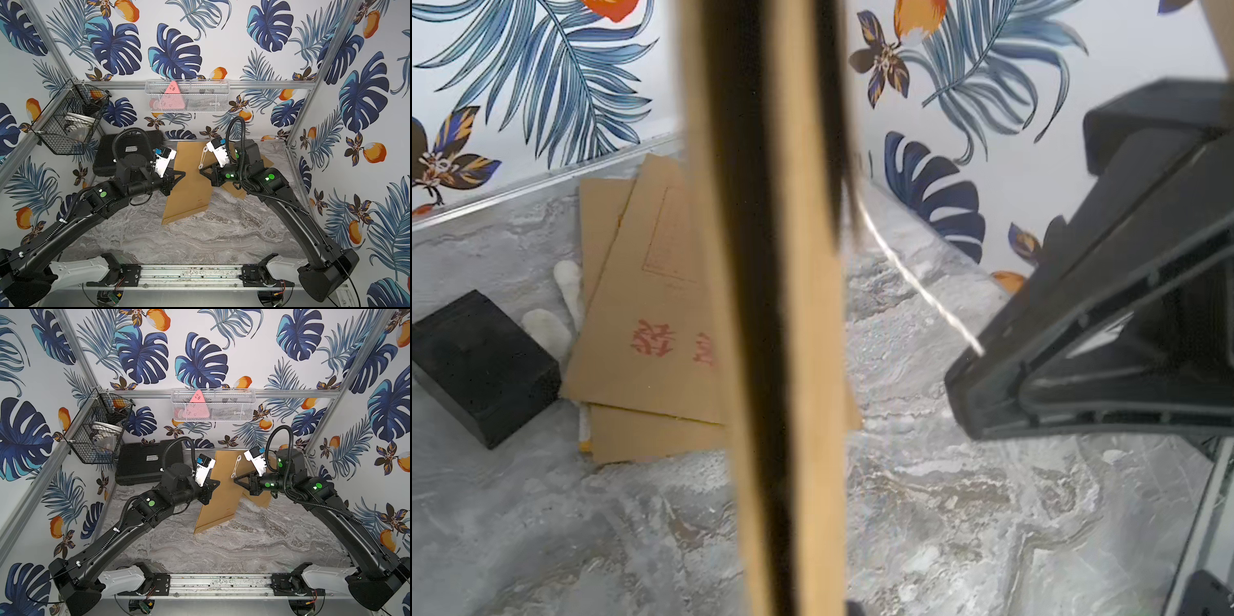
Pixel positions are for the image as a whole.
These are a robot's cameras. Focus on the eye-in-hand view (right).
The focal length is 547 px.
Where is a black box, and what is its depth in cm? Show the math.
Pixel: (475, 367)
Edge pixels: (429, 314), (533, 418)
Size in pixels = sqrt((533 - 429)^2 + (418 - 314)^2) = 147 px
Physical size: about 10.9 cm
Depth = focal length * physical size / size in pixels = 547 * 10.9 / 147 = 40.6 cm
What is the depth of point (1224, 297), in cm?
12.0
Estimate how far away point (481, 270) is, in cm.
50.9
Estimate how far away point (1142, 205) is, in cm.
12.0
